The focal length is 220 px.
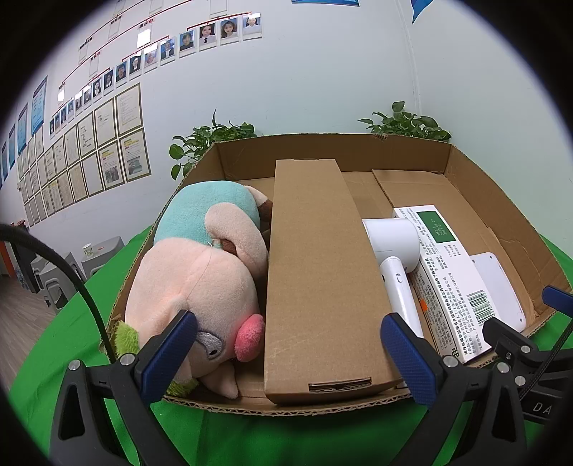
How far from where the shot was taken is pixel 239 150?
32.5cm

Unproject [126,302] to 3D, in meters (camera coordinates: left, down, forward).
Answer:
(0.114, 0.039, 0.121)

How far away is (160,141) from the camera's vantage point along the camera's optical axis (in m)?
1.005

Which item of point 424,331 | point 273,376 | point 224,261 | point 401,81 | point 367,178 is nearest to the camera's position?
point 273,376

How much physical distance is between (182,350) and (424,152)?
0.442 meters

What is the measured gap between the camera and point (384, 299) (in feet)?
0.397

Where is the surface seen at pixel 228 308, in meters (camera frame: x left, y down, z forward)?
(0.033, 0.034, 0.115)

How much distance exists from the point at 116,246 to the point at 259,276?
50.12 inches

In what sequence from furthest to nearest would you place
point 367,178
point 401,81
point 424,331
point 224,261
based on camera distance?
point 401,81 → point 367,178 → point 424,331 → point 224,261

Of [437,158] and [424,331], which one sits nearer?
[424,331]

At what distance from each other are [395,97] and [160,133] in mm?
1313

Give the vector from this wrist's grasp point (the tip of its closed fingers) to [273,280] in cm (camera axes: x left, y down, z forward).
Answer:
(0.9, -1.4, 0.4)

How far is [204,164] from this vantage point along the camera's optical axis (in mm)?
277

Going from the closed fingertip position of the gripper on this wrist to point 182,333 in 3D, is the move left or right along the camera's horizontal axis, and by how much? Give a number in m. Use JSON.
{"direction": "left", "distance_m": 0.049}

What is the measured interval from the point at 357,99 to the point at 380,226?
107.5 centimetres

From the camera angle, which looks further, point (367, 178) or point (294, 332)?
point (367, 178)

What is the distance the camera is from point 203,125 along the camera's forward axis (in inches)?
38.81

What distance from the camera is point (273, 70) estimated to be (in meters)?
0.851

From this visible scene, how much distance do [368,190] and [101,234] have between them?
6.084 feet

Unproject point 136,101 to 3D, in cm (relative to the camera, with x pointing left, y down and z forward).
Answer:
(91.5, -87.8, 86.8)

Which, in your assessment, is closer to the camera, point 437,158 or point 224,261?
point 224,261

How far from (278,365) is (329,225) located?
109mm

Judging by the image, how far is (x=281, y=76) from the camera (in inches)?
34.16

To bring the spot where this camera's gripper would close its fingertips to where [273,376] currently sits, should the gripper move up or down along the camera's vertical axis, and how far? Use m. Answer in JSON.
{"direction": "down", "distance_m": 0.028}

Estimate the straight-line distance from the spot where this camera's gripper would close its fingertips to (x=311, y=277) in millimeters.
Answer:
22

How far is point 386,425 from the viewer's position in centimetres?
11.0

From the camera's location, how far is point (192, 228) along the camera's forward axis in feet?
0.451
